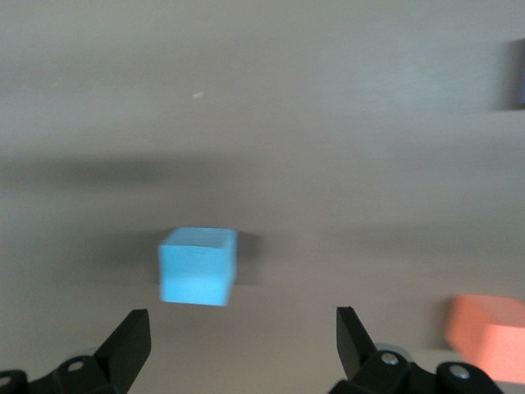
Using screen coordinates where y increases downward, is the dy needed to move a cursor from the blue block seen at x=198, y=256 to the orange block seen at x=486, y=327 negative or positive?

positive

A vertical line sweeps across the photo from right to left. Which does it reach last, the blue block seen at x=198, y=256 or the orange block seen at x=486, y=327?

the blue block

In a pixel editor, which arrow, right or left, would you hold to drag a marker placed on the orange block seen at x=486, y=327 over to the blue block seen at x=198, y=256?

left

